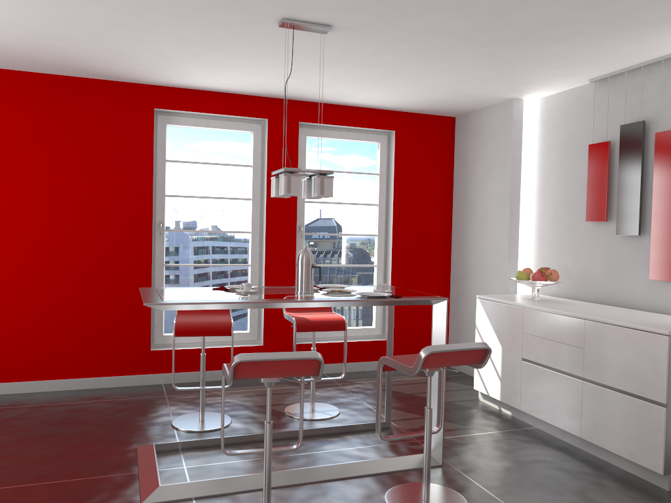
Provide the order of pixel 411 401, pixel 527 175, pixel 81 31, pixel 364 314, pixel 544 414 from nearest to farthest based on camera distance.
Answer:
1. pixel 81 31
2. pixel 544 414
3. pixel 411 401
4. pixel 527 175
5. pixel 364 314

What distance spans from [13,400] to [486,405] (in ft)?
12.2

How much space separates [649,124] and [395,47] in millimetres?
1869

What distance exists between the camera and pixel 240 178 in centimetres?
541

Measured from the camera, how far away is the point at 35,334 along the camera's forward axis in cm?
476

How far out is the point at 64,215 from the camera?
480 centimetres

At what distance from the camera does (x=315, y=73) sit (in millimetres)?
4517

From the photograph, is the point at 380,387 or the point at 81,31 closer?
the point at 380,387

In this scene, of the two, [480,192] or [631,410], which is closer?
[631,410]

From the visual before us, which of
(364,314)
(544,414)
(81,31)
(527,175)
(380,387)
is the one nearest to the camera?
(380,387)

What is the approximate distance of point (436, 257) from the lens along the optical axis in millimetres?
6022

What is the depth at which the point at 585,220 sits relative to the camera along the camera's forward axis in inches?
182

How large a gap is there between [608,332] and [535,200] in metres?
1.91

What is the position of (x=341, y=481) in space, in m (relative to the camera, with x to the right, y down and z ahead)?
(0.03, 1.26, 3.20)

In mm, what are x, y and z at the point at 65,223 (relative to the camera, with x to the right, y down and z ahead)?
(-2229, -230, 4804)

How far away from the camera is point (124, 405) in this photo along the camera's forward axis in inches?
176

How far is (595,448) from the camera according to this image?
3660 millimetres

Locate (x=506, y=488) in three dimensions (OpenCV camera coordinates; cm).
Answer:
(93, 129, 316)

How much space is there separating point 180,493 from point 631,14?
11.5 ft

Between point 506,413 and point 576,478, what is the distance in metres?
1.19

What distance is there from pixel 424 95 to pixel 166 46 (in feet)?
7.45

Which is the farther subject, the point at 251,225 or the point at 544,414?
the point at 251,225

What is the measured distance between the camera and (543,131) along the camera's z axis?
5.08 m
